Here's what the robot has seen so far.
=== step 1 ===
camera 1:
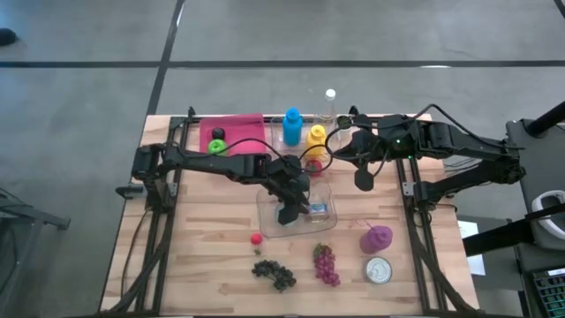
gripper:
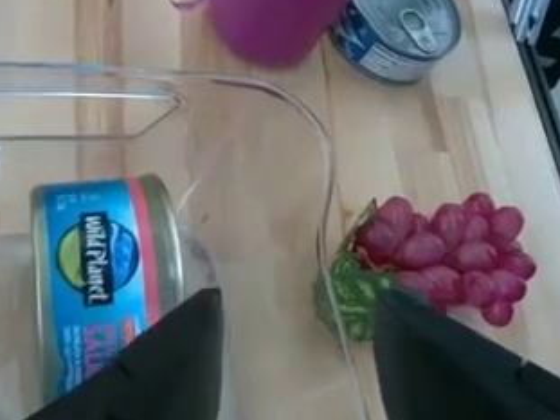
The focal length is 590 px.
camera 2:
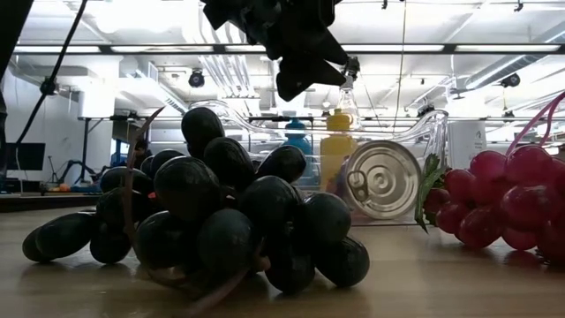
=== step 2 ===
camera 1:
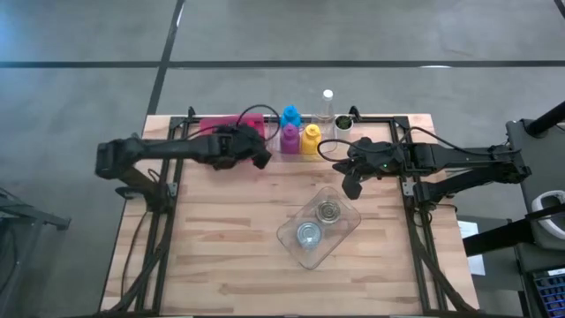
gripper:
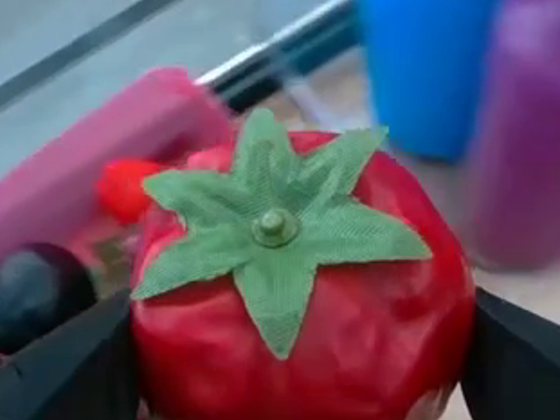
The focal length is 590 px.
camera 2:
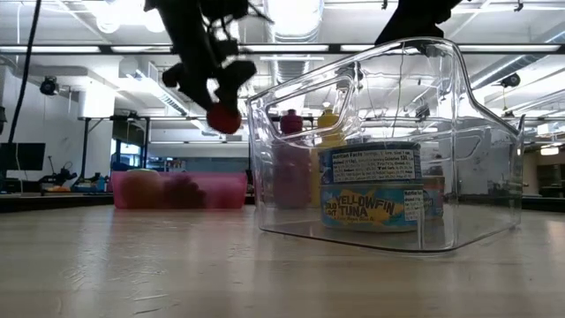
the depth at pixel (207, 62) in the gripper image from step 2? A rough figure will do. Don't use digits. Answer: One hundred fifty centimetres
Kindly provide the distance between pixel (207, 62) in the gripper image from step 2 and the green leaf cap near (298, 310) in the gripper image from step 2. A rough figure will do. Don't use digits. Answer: One hundred forty-nine centimetres
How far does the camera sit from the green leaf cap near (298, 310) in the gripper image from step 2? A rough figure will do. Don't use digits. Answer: Eight centimetres
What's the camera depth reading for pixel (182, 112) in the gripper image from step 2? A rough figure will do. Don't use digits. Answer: Thirty-one centimetres
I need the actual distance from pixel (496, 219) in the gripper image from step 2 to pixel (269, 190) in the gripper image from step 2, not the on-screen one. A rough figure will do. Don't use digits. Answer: Nineteen centimetres
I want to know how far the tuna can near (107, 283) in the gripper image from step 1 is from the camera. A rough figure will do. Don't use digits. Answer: Seventeen centimetres
